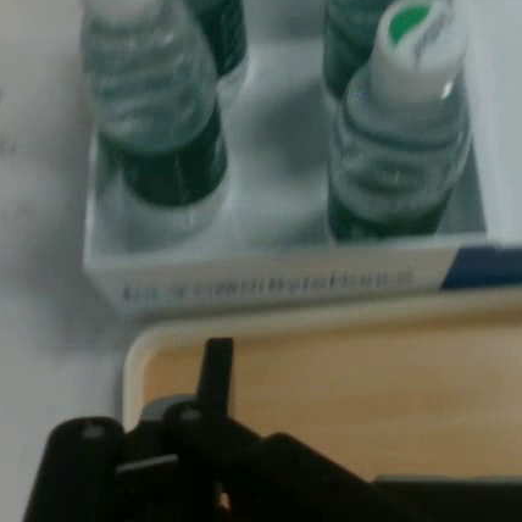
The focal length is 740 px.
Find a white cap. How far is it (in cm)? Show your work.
Location: (418, 55)
Opposite edges: (373, 50), (465, 50)
Size in pixels = 465 − 373 = 92 px
Actual size ≈ 3.1 cm
Depth = focal length × actual size ÷ size in pixels = 740 × 3.1 ÷ 92 = 24.9 cm
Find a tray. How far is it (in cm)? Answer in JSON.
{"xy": [437, 384], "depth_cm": 39.3}
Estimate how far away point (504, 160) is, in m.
0.36
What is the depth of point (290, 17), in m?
0.48
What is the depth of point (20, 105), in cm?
47.8
